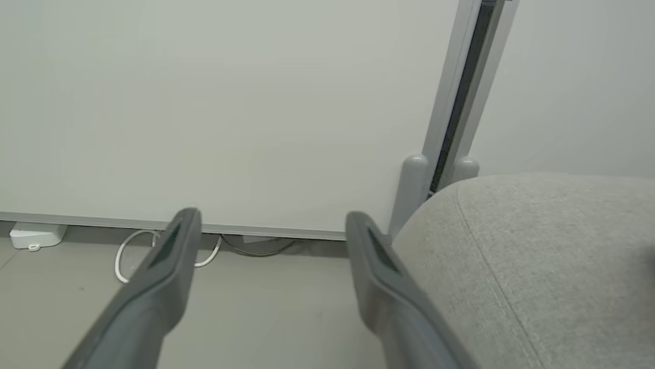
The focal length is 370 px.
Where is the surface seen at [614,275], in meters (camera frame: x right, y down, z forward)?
(0.158, 0.051, 0.219)

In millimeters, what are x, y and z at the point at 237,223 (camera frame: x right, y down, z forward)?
(-169, 72, 670)

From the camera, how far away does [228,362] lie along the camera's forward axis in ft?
1.686

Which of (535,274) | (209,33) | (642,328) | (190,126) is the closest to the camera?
(642,328)

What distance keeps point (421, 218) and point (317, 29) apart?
0.313 meters

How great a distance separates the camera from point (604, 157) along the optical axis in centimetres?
64.6

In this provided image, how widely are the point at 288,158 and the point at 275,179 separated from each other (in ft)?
0.152

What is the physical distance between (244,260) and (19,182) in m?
0.443

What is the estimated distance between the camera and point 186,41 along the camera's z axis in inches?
20.16

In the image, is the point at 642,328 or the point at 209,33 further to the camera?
the point at 209,33

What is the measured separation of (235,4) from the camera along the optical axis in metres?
0.495

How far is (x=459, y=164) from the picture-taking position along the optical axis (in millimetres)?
633

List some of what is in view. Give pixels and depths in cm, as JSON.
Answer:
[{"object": "seat", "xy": [550, 272], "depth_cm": 23.0}]

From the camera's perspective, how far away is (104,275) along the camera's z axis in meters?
0.625

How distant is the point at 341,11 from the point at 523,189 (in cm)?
33.5

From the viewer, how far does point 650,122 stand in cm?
61.7

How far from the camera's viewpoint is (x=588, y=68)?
0.571 metres

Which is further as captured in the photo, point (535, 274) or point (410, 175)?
point (410, 175)
